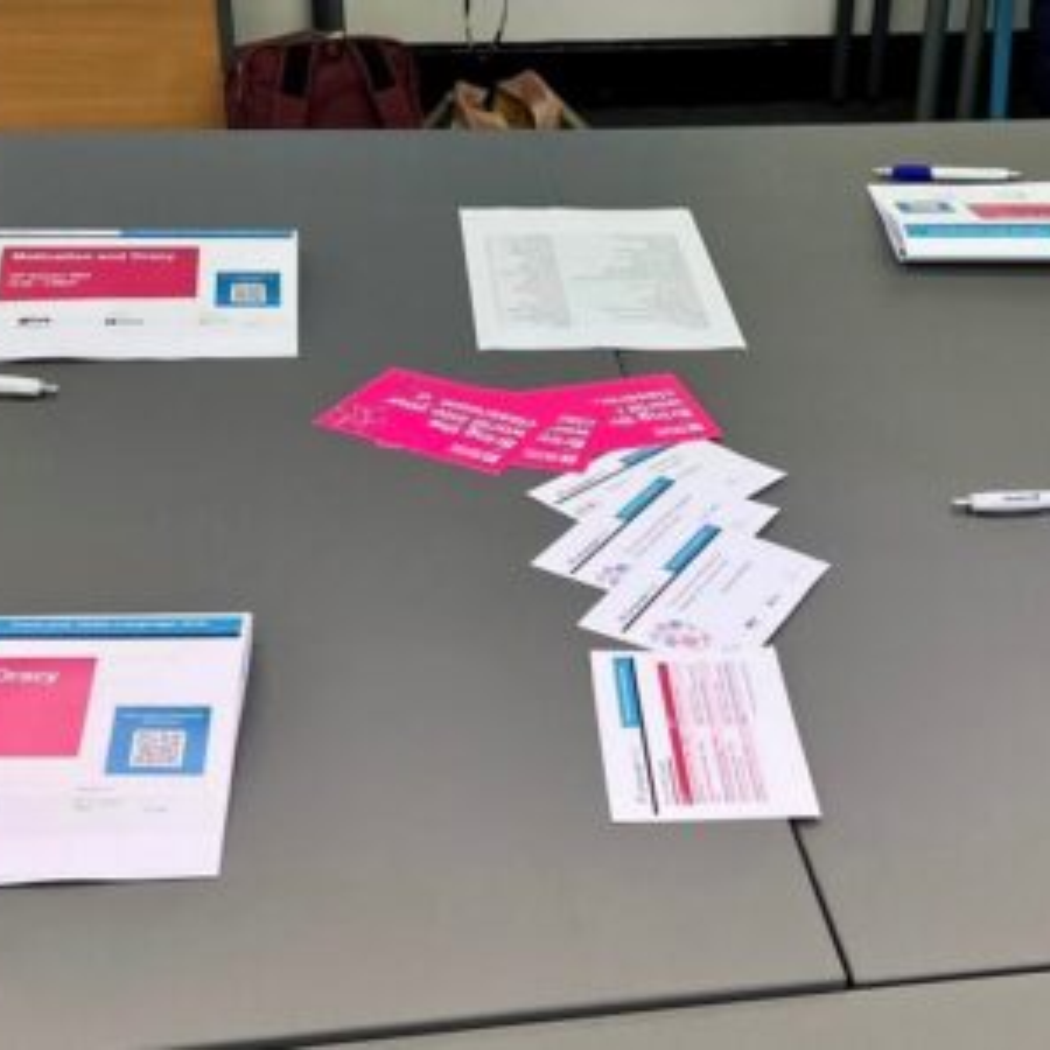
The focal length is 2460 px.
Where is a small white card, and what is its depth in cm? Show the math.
Location: (656, 467)
Edges: (533, 491), (782, 470)
Size in the image = sqrt((782 - 533)**2 + (491 - 470)**2) = 250 px
True size ~ 14.6 cm
Depth = focal length * true size / size in the image = 2460 * 14.6 / 250 = 143.7 cm
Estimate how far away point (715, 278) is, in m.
1.688
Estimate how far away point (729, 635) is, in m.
1.310
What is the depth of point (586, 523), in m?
1.397
